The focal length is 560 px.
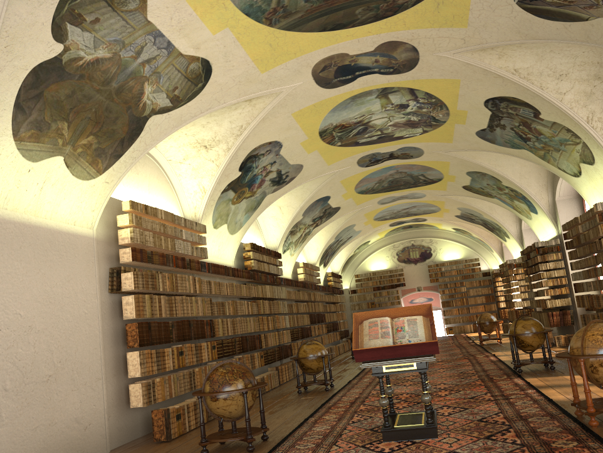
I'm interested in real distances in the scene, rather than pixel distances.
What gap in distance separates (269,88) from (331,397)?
7.56 meters

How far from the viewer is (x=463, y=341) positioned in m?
28.7

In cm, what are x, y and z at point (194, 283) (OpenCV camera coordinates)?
(-265, 142, 1367)

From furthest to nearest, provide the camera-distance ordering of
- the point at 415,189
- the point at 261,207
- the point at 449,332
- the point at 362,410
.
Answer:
1. the point at 449,332
2. the point at 415,189
3. the point at 261,207
4. the point at 362,410

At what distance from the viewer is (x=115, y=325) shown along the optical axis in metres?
11.2

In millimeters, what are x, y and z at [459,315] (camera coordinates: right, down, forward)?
(10696, 6063, 37637)

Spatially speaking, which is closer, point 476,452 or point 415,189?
point 476,452

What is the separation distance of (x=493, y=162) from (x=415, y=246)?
63.3 ft

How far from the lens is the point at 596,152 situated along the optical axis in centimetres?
1365

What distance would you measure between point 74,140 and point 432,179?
17475mm

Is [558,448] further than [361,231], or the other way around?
[361,231]

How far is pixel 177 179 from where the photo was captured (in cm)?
1483

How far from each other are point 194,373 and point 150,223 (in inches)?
145

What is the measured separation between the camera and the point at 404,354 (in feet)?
26.9

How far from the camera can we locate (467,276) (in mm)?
37073

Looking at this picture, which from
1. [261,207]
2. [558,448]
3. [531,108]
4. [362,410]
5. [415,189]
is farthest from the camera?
[415,189]

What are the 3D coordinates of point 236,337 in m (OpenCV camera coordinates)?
(-1.87, 3.22, 15.99)

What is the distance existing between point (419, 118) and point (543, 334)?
6910 millimetres

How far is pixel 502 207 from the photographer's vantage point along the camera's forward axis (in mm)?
24988

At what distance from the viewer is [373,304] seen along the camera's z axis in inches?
1506

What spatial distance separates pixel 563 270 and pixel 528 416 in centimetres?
1279

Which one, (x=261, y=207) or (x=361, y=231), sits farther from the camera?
(x=361, y=231)

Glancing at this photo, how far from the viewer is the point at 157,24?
8953mm
